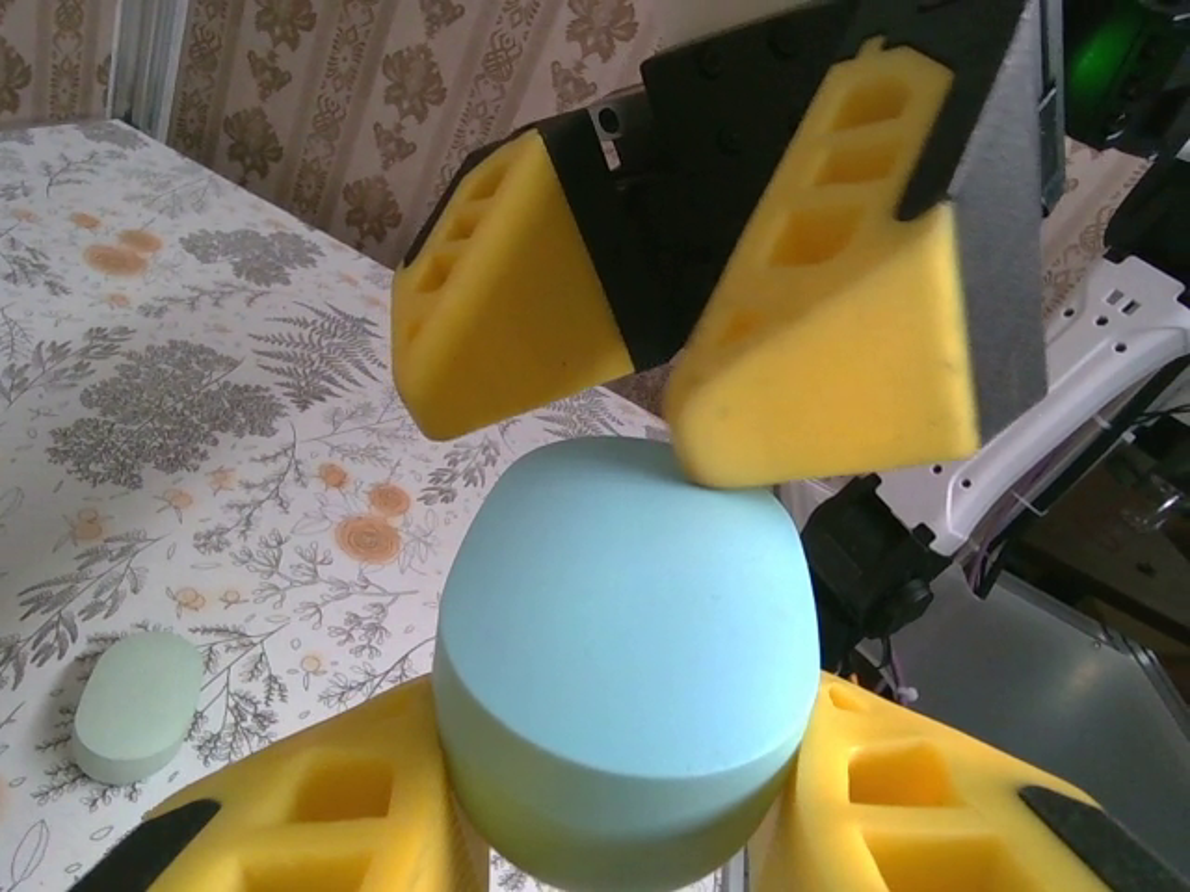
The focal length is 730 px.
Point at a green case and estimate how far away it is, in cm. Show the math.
Location: (134, 708)
Edge pixels: (84, 690), (190, 725)
Size in pixels = sqrt((190 - 84)**2 + (725 - 690)**2) = 112 px
Actual size ~ 4.2 cm
Distance from the camera = focal length * actual size / size in pixels = 730 * 4.2 / 112 = 27.4 cm
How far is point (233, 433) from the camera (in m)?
0.457
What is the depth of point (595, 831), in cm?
6.2
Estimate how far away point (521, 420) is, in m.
0.627
